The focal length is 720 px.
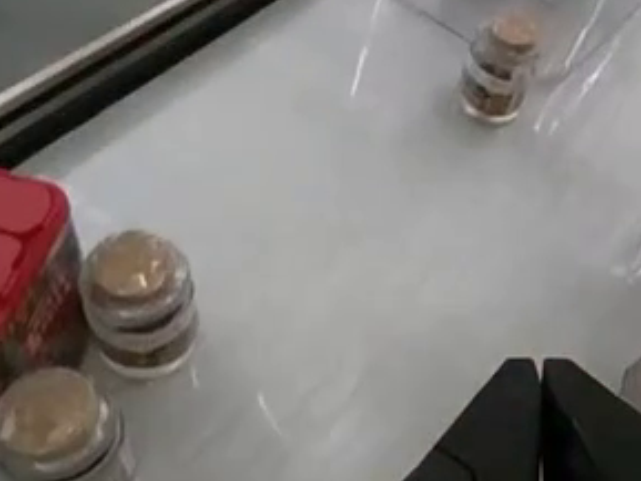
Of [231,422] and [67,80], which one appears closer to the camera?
[231,422]

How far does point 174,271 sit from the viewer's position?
11.45 inches

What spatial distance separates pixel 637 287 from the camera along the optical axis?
14.56 inches

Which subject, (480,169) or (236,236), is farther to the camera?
(480,169)

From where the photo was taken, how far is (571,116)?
446 millimetres

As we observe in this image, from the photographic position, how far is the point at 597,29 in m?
0.504

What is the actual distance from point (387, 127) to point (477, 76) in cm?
6.1

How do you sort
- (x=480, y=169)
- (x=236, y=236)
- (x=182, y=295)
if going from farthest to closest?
(x=480, y=169)
(x=236, y=236)
(x=182, y=295)

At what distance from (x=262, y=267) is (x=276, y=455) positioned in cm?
9.5

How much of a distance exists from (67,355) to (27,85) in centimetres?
16.3

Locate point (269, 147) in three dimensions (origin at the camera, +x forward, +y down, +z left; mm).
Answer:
(409, -50, 26)

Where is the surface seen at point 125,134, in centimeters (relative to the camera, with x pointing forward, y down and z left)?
(40.6, -5.5, 9.8)

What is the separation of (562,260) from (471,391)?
98 millimetres

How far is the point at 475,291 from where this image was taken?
36.2 cm

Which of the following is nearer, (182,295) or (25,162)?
(182,295)

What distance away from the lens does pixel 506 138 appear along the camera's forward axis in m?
0.429

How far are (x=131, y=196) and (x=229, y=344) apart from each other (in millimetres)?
96

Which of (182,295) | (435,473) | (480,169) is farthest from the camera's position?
(480,169)

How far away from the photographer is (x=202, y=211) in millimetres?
380

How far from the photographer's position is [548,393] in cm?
8.6

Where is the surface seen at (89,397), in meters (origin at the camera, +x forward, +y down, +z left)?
(0.259, 0.053, 0.075)

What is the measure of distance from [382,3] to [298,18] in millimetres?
61

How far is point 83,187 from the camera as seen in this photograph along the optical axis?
38.4cm
